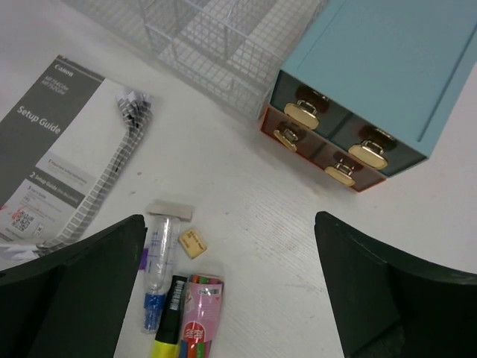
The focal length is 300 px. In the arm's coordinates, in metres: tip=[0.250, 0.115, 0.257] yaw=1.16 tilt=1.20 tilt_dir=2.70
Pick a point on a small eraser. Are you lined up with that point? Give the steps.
Small eraser: pixel (191, 242)
Where the gripper would land, going straight down: (222, 256)
Error right in the picture ≈ -0.040 m
Error up in the picture ≈ 0.016 m
Picture right, in the arm's axes = (cos(yaw), sin(yaw)) = (cos(1.16), sin(1.16)) = (0.399, 0.917)
Picture up, in the arm's axes = (-sin(yaw), cos(yaw)) = (-0.917, 0.399)
Move = error right × picture right + error up × picture up = -0.040 × (0.399, 0.917) + 0.016 × (-0.917, 0.399) = (-0.031, -0.030) m
Goal = tip + move = (0.250, 0.115) + (-0.031, -0.030) = (0.219, 0.085) m
Length of the move = √((-0.031)² + (-0.030)²) = 0.043 m
Lined up (within 0.02 m)? 0.043 ≥ 0.02, so no
